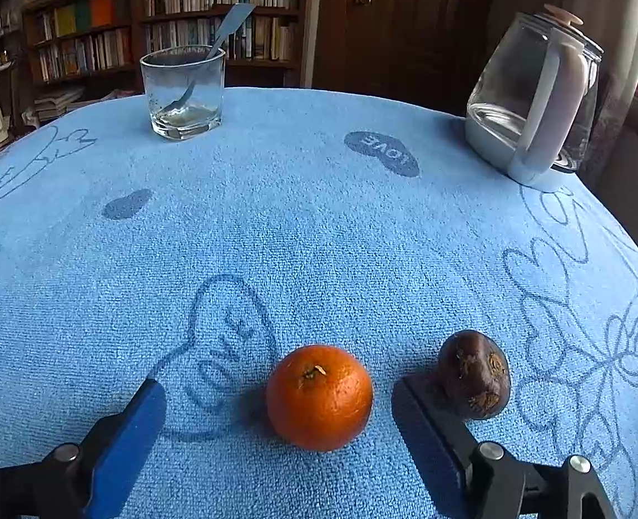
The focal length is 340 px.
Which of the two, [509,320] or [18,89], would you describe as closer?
[509,320]

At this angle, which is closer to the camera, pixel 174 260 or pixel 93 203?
pixel 174 260

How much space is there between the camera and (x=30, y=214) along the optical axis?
176 mm

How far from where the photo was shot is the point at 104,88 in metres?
1.50

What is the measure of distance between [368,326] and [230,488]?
95mm

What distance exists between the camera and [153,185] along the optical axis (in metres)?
0.21

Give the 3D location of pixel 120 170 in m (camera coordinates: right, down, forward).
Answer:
(-0.148, -0.072, 0.223)

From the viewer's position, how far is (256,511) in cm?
9.5

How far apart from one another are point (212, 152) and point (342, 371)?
0.21 meters

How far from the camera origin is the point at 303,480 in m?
0.11

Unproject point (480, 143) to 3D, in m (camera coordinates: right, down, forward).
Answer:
(0.181, -0.130, 0.334)

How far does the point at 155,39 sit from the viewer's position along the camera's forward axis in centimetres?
130.2

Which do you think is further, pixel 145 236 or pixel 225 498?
pixel 145 236

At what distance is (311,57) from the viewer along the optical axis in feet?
4.91

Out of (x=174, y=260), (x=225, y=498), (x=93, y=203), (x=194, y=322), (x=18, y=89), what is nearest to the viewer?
(x=225, y=498)

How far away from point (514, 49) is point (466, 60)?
1515mm

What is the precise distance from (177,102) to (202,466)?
276 millimetres

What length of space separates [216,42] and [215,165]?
102mm

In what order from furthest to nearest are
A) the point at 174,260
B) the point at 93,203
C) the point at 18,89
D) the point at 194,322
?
the point at 18,89
the point at 93,203
the point at 174,260
the point at 194,322

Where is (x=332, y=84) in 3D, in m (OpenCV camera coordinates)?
(0.093, -0.911, 1.618)

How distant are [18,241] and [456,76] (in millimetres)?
1885

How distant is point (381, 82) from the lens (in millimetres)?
1591

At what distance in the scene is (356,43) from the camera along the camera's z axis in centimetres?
146.4
